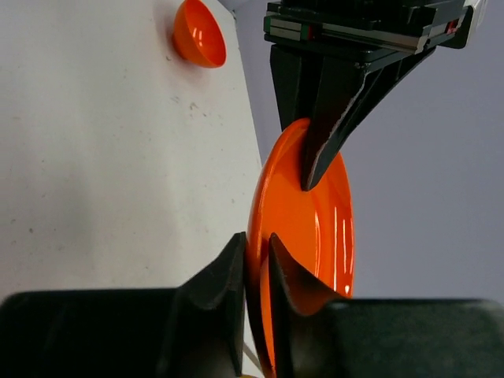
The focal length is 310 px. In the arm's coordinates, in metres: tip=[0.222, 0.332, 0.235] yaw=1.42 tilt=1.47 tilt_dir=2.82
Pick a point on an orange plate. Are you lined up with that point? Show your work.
Orange plate: pixel (312, 220)
Spot straight below the gripper: (13, 280)
Error right in the picture: about 0.063 m
Error up in the picture: about 0.027 m
Picture right, in the arm's axes = (cos(yaw), sin(yaw)) = (cos(1.42), sin(1.42)) = (0.150, 0.989)
Picture up, in the arm's axes = (-sin(yaw), cos(yaw)) = (-0.989, 0.150)
Move = error right * picture right + error up * picture up = 0.063 * (0.150, 0.989) + 0.027 * (-0.989, 0.150) = (-0.017, 0.066) m
New position = tip + move = (0.222, 0.332) + (-0.017, 0.066) = (0.205, 0.398) m
Length of the move = sqrt((-0.017)^2 + 0.066^2) = 0.068 m
Lined up (within 0.02 m)? 0.068 >= 0.02, so no
